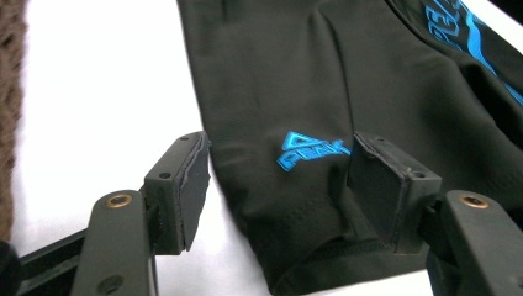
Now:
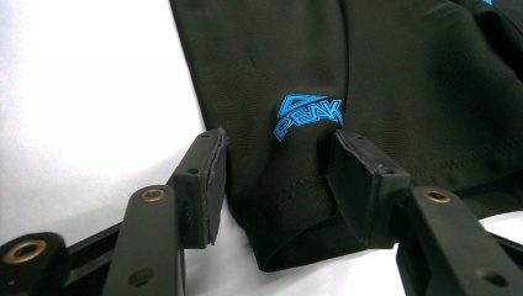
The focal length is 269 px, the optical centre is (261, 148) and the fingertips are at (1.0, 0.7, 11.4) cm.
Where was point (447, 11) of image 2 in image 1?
[434, 61]
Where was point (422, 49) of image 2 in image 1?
[415, 93]
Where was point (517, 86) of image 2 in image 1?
[496, 134]
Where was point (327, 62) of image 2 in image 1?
[326, 103]
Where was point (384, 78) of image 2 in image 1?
[379, 118]
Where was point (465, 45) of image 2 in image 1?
[454, 90]
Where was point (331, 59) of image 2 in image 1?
[330, 100]
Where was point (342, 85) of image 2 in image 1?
[340, 124]
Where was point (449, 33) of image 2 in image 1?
[437, 82]
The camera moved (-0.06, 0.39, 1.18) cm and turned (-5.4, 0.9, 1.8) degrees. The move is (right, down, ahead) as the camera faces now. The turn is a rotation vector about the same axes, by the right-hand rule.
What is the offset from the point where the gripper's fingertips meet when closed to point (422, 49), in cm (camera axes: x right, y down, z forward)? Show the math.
In image 1: (415, 93)
Lens distortion: small
With the camera's turn undone = (415, 93) rotated by (5.4, -0.9, -1.8) degrees = (411, 62)
Parallax in y = 62 - 49 = 13 px
Pixels from centre = 62 - 148 = -86 px
Depth = (focal length * move down - pixels from centre * move ahead) / parallax = (269 * 0.39 - (-86) * 1.18) / 13 = (104.91 - (-101.48)) / 13 = 206.39 / 13 = 15.9 cm
Right of the camera = (x - centre x) * depth / focal length = (422 - 261) * 15.9 / 269 = 9.5 cm
Down from the camera = (y - centre y) * depth / focal length = (49 - 148) * 15.9 / 269 = -5.9 cm
Offset = (right, down, depth) - fingertips = (9.5, -5.9, 15.9) - (1.0, 0.7, 11.4) = (8.5, -6.6, 4.5) cm
If I closed now, would that point be between the fingertips? no
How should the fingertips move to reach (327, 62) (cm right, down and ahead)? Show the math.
In image 1: (326, 103)
Lens distortion: small
With the camera's turn undone = (326, 103) rotated by (5.4, -0.9, -1.8) degrees = (321, 75)
Parallax in y = 75 - 62 = 13 px
Pixels from centre = 75 - 148 = -73 px
Depth = (focal length * move down - pixels from centre * move ahead) / parallax = (269 * 0.39 - (-73) * 1.18) / 13 = (104.91 - (-86.14)) / 13 = 191.05 / 13 = 14.7 cm
Right of the camera = (x - centre x) * depth / focal length = (327 - 261) * 14.7 / 269 = 3.6 cm
Down from the camera = (y - centre y) * depth / focal length = (62 - 148) * 14.7 / 269 = -4.7 cm
Offset = (right, down, depth) - fingertips = (3.6, -4.7, 14.7) - (1.0, 0.7, 11.4) = (2.6, -5.4, 3.3) cm
If I closed now, would that point be between the fingertips? no
